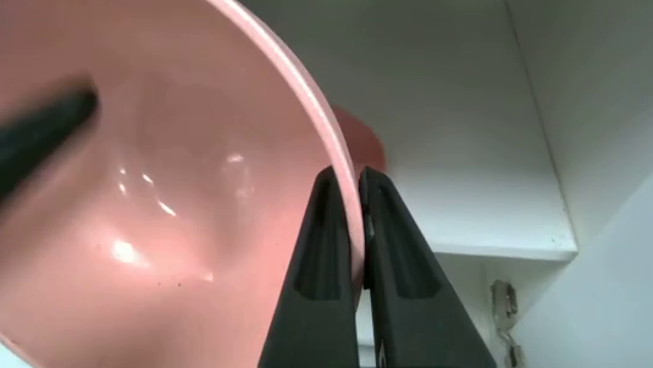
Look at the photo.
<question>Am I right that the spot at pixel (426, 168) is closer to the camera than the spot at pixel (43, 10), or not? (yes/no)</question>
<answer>No.</answer>
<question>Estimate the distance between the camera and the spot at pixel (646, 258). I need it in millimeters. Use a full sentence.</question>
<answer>In camera coordinates, the spot at pixel (646, 258) has a depth of 249 mm.</answer>
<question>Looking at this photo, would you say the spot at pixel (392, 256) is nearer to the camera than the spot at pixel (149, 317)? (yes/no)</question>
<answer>Yes.</answer>
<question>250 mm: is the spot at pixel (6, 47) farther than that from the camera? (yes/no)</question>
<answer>No.</answer>
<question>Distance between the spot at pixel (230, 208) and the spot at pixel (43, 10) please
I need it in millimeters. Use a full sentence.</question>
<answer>The 3D distance between the spot at pixel (230, 208) and the spot at pixel (43, 10) comes to 87 mm.</answer>
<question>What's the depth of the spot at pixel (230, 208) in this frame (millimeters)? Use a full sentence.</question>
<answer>Looking through the camera, the spot at pixel (230, 208) is about 159 mm away.</answer>
